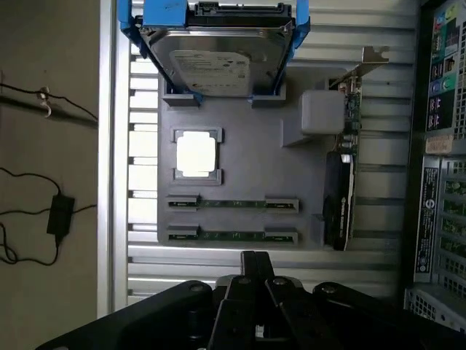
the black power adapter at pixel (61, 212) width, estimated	3.4 inches
